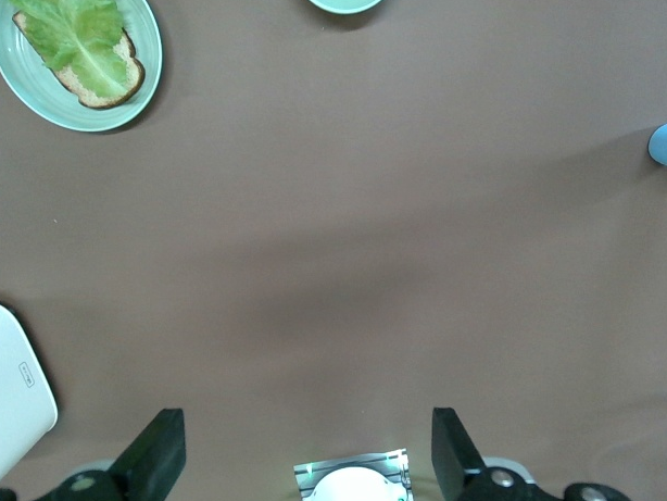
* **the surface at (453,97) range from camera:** 558 mm
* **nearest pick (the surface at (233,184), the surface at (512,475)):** The surface at (512,475)
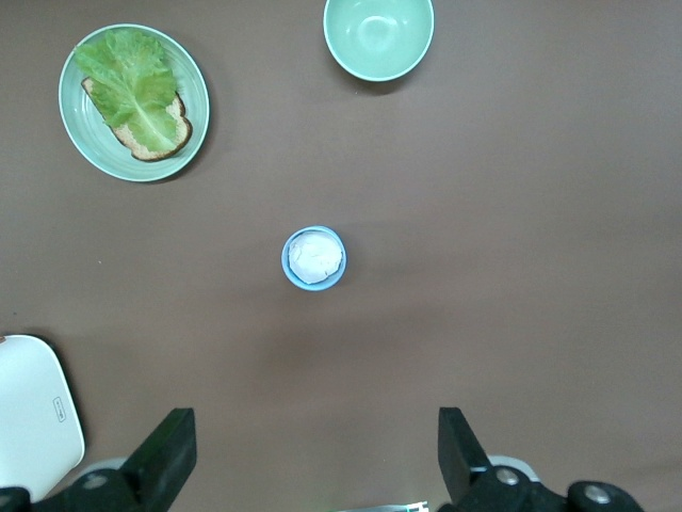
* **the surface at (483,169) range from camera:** 582 mm
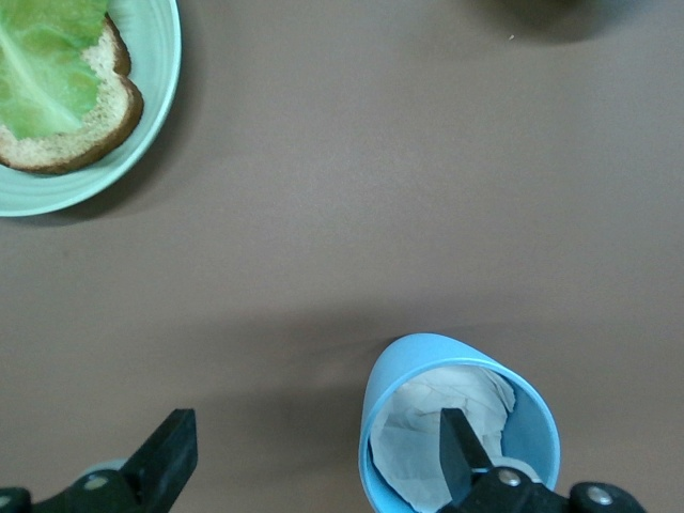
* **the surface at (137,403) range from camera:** 265 mm
